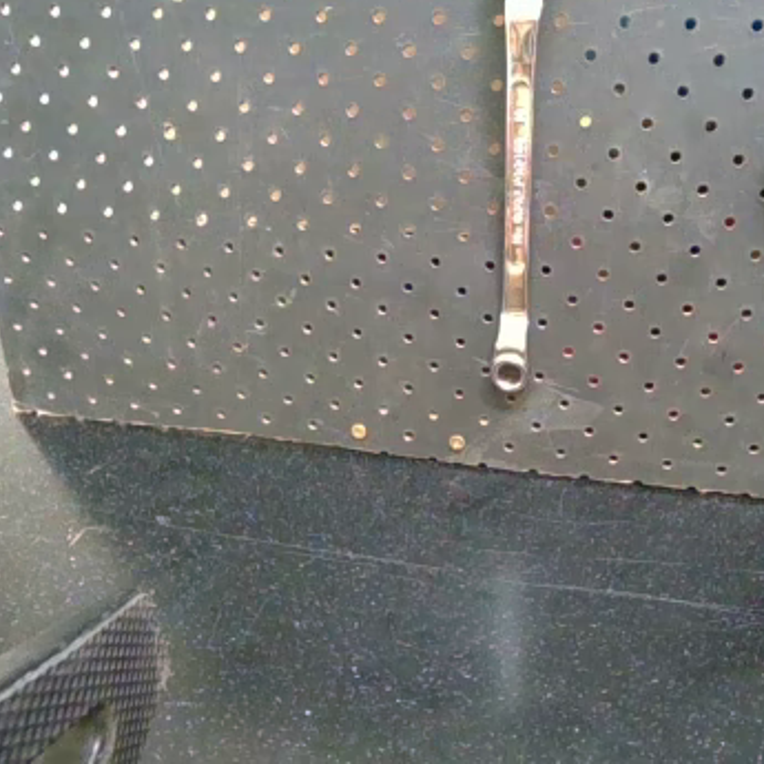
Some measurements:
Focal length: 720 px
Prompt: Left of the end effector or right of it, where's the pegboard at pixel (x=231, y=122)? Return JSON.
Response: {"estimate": "left"}

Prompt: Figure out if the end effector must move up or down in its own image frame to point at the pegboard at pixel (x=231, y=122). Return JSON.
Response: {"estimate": "up"}

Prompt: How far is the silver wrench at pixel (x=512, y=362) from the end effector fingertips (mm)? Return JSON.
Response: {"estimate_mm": 239}

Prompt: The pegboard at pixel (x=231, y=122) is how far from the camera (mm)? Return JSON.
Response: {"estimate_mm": 334}

